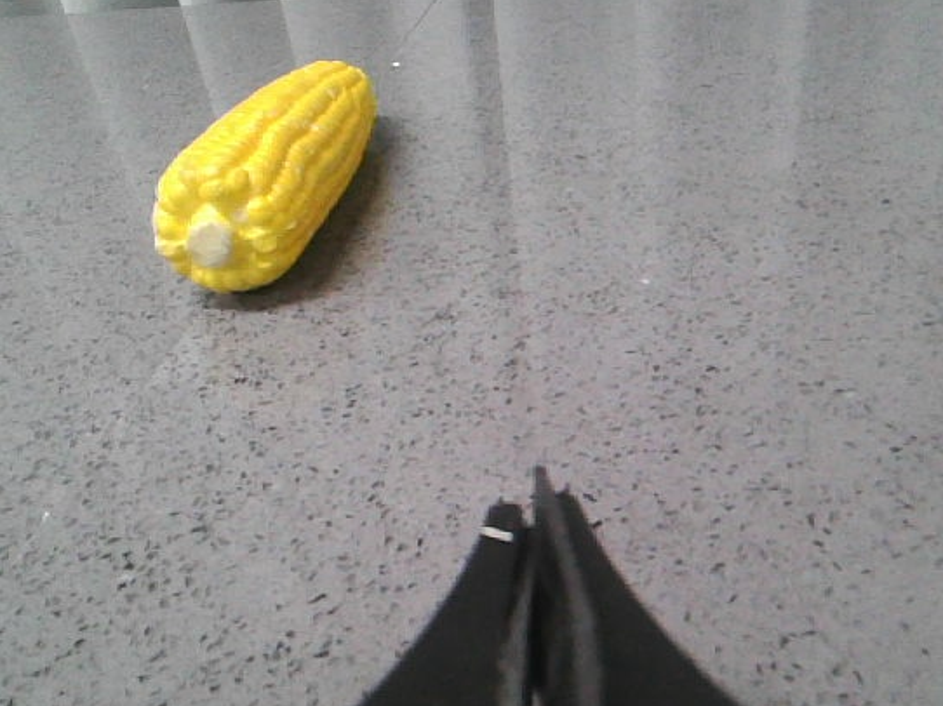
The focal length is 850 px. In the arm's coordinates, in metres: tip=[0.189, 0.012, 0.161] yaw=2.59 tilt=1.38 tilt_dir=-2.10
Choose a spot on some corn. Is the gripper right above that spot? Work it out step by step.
Corn: pixel (242, 199)
Spot straight below the gripper: below the picture
Error right in the picture ~ -0.091 m
Error up in the picture ~ 0.166 m
Picture right, in the arm's axes = (cos(yaw), sin(yaw)) = (cos(2.59), sin(2.59)) = (-0.852, 0.524)
Picture up, in the arm's axes = (-sin(yaw), cos(yaw)) = (-0.524, -0.852)
Move = error right * picture right + error up * picture up = -0.091 * (-0.852, 0.524) + 0.166 * (-0.524, -0.852) = (-0.009, -0.189) m
Target = tip + move = (0.189, 0.012) + (-0.009, -0.189) = (0.180, -0.177) m
Distance to move = sqrt((-0.009)**2 + (-0.189)**2) = 0.189 m
Lined up (within 0.02 m)? 0.189 >= 0.02, so no
